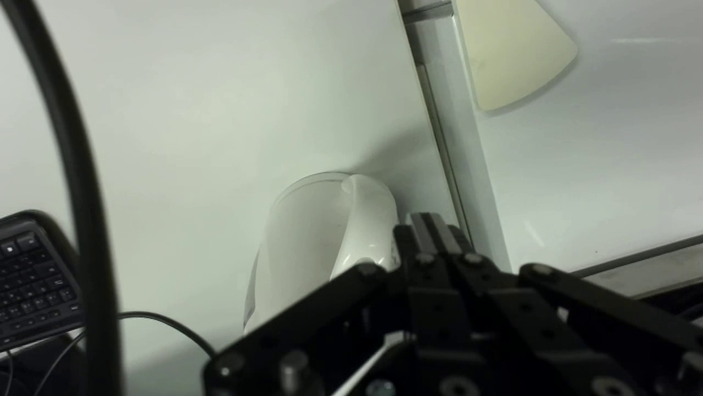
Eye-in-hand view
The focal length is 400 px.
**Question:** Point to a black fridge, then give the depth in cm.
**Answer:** I don't see the black fridge anywhere in the frame.

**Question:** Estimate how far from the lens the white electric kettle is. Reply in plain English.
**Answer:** 33.9cm or so.

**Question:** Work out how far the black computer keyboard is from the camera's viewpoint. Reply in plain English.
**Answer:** It's roughly 48.8cm from the lens.

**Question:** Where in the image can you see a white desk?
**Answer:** (191, 137)

